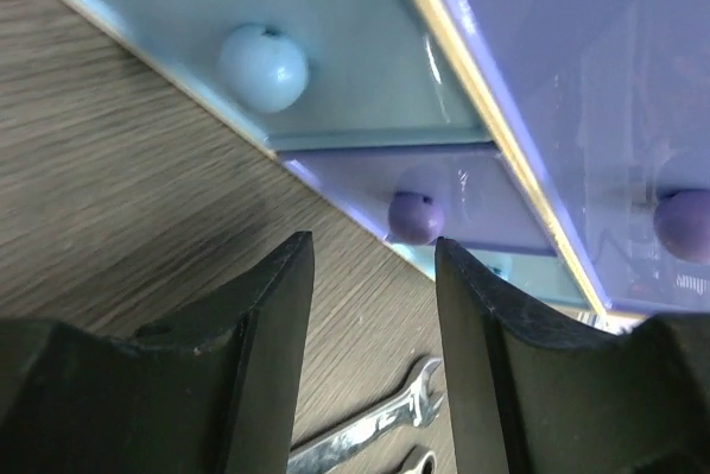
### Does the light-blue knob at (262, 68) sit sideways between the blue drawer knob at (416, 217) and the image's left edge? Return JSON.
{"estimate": "yes"}

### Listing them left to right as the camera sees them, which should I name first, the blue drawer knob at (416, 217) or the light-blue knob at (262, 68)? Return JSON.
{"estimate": "the light-blue knob"}

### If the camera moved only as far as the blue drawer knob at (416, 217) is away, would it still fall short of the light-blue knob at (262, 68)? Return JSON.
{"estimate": "no"}

